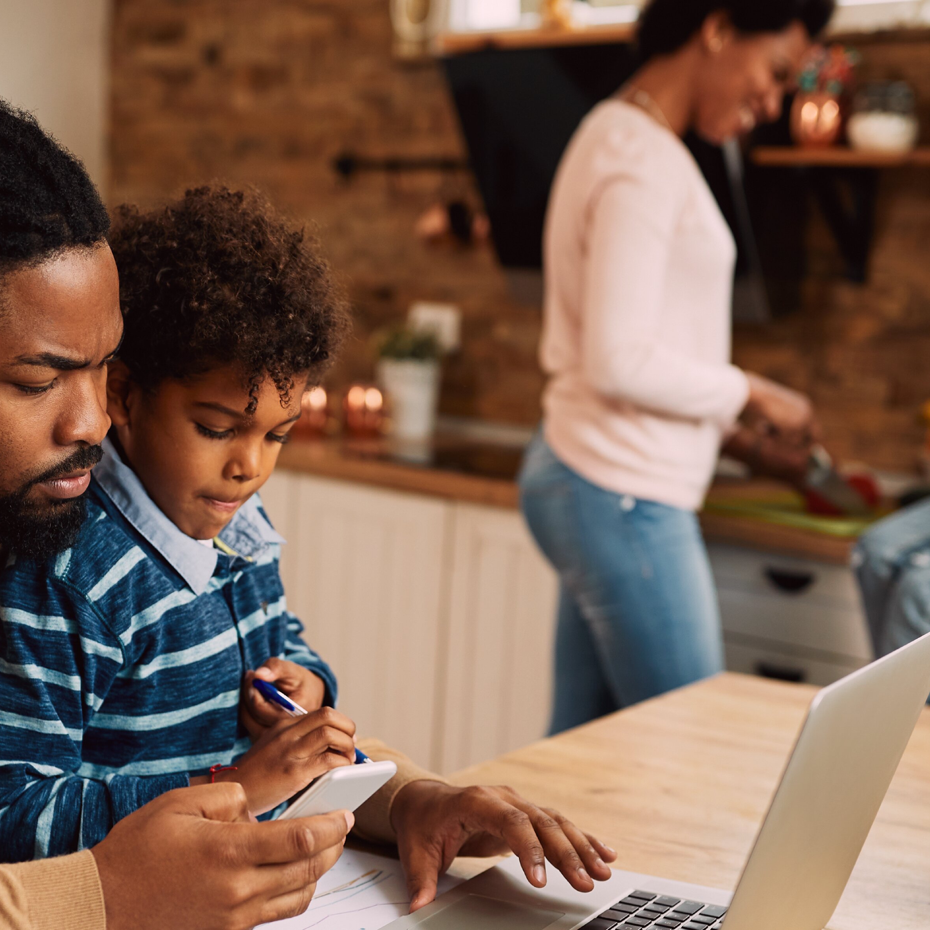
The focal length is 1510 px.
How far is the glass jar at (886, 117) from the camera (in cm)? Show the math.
Opposite edges: (882, 81), (882, 152)
Actual span ≈ 12.4 cm
Span in the image = 152 - 81 = 71 px
Distance from the camera = focal length * actual span / span in the image = 1510 * 12.4 / 71 = 263.7 cm
